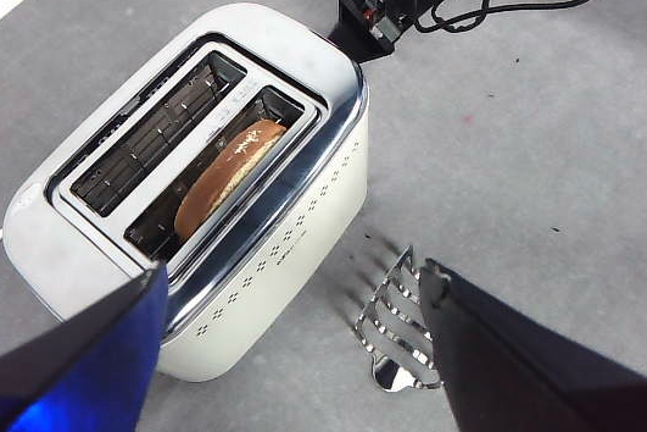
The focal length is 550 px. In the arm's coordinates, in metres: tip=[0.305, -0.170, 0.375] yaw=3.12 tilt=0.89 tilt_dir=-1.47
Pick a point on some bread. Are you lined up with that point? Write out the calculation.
Bread: pixel (230, 169)
Going straight down, the gripper lands at: (365, 425)
Error right in the image ~ -0.069 m
Error up in the image ~ 0.137 m
Image right, in the arm's axes = (cos(yaw), sin(yaw)) = (cos(3.12), sin(3.12)) = (-1.000, 0.022)
Image up, in the arm's axes = (-sin(yaw), cos(yaw)) = (-0.022, -1.000)
Move = error right * image right + error up * image up = -0.069 * (-1.000, 0.022) + 0.137 * (-0.022, -1.000) = (0.066, -0.139) m
Goal = tip + move = (0.305, -0.170) + (0.066, -0.139) = (0.371, -0.309) m
Distance to move = sqrt(0.066**2 + (-0.139)**2) = 0.154 m
Lined up (within 0.02 m)? 0.154 >= 0.02, so no
